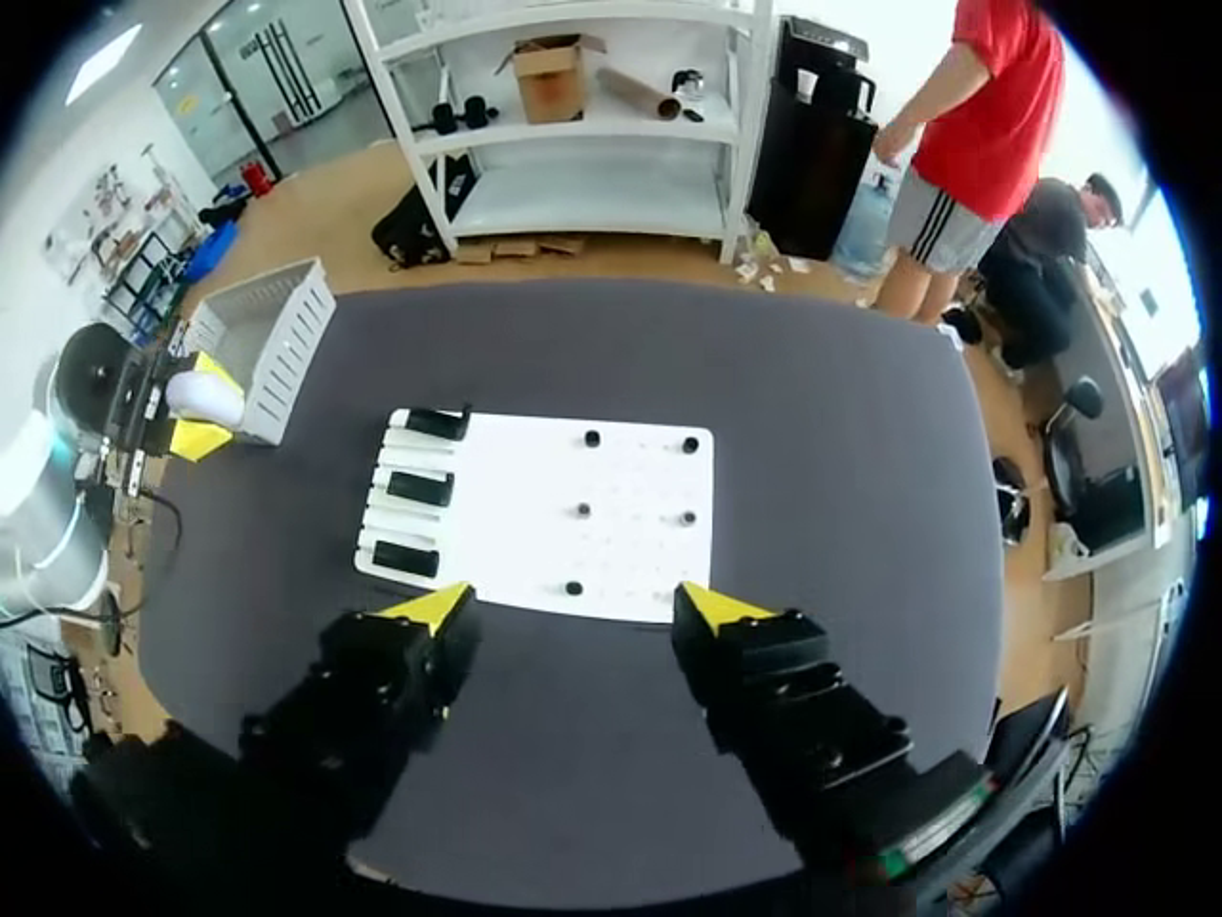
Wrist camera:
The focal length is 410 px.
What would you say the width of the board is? Around 16 cm, I'd say.
